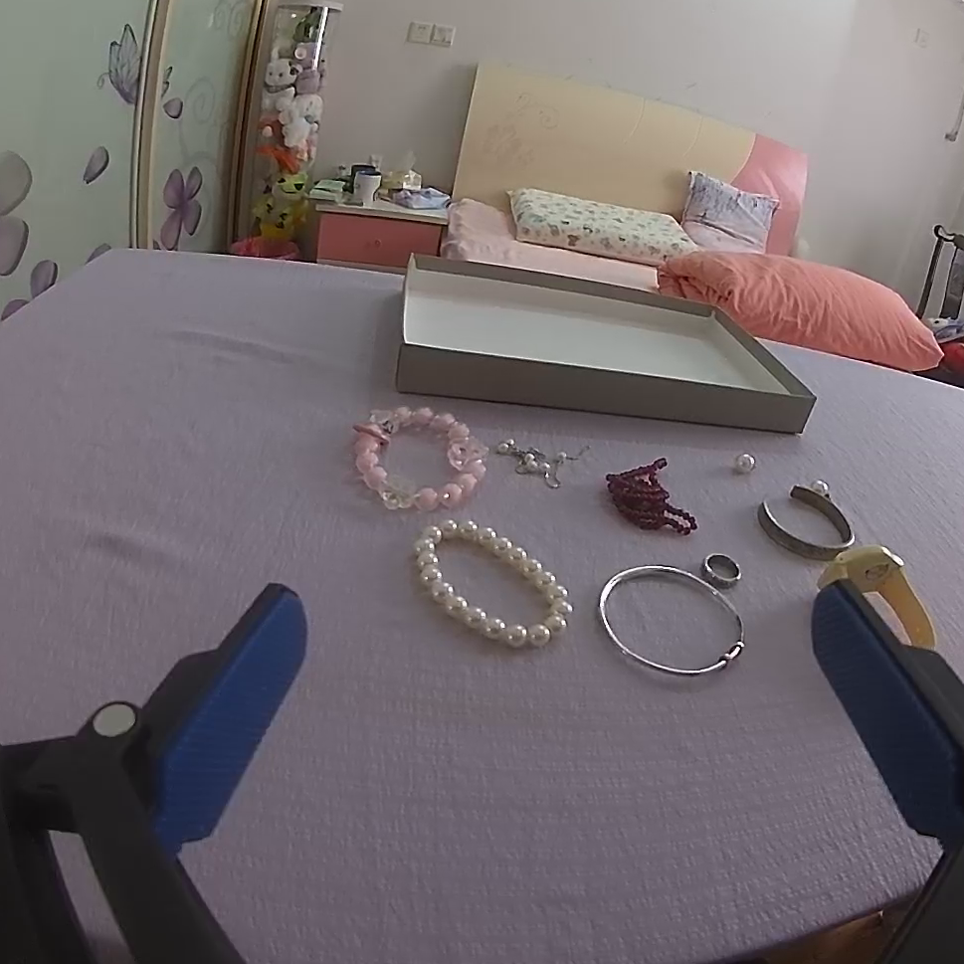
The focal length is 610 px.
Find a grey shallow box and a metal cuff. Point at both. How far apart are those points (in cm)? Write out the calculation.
Grey shallow box: pixel (500, 334), depth ≈ 51.4 cm
Metal cuff: pixel (804, 495), depth ≈ 39.6 cm
Difference in the image plane ≈ 25.2 cm
Depth difference = 51.4 − 39.6 = 11.8 cm
Distance = √(difference in the image plane² + depth difference²) = √(25.2² + 11.8²) = 27.8 cm
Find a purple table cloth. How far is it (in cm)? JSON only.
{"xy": [456, 815], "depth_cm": 17.0}
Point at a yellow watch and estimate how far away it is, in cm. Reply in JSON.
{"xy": [870, 568], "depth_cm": 29.4}
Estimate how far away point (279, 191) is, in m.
1.947
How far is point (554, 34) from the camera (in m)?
2.037
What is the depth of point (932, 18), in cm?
214.4
